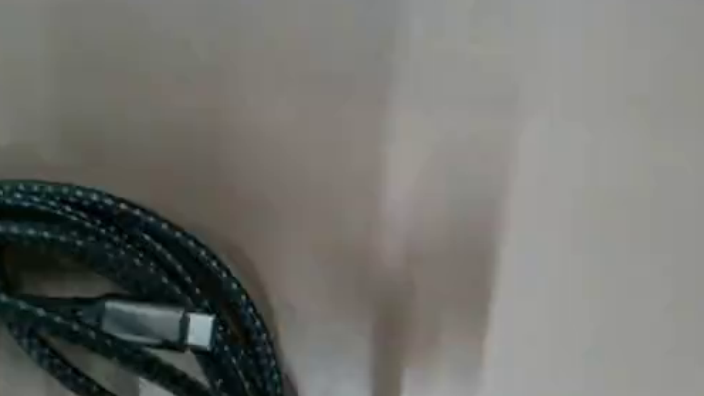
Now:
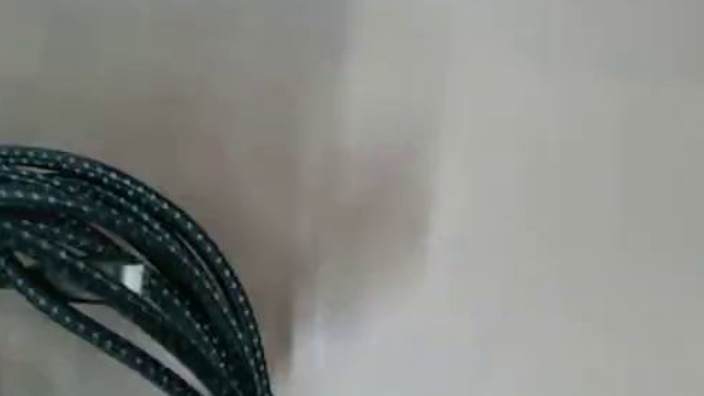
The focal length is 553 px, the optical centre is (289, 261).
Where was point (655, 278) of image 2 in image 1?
out of view
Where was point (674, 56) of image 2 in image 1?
out of view
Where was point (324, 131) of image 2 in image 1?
[404, 193]
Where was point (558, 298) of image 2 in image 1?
[670, 388]
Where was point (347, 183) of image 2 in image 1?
[428, 253]
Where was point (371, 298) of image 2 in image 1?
[449, 382]
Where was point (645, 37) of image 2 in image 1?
out of view
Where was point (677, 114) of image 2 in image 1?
out of view
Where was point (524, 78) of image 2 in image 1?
[643, 137]
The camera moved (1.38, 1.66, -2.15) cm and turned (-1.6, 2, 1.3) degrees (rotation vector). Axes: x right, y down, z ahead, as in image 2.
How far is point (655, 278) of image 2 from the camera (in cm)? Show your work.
Match in image 1: out of view, so can't triangulate
Depth ≈ 17.4 cm
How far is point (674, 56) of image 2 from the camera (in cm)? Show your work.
Match in image 1: out of view, so can't triangulate
Depth ≈ 15.5 cm
